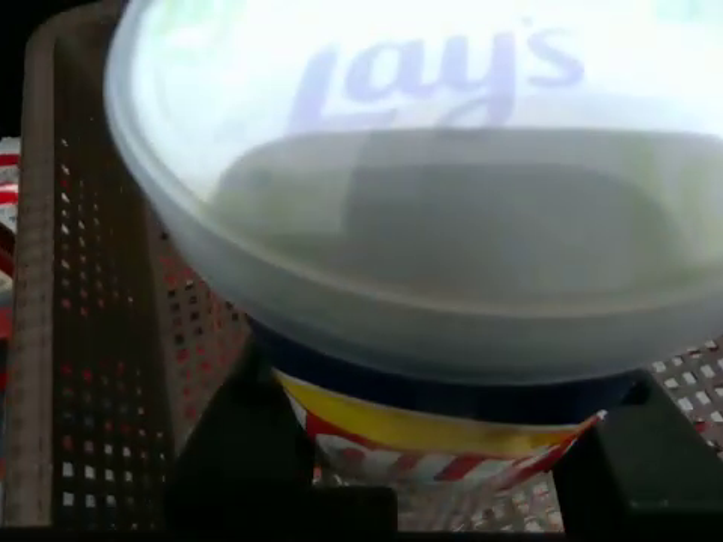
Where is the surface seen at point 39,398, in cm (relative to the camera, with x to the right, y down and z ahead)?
(-12.7, 5.1, 20.2)

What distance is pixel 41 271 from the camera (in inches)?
9.15

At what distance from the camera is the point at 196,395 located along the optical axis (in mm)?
273

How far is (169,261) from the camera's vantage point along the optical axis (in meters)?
0.316

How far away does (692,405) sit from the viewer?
9.57 inches

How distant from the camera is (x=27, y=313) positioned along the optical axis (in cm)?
22.1

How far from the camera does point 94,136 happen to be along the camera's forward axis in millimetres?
307

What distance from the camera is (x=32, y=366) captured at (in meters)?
0.208

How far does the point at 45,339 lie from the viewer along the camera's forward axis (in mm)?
215

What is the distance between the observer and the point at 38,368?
208 millimetres
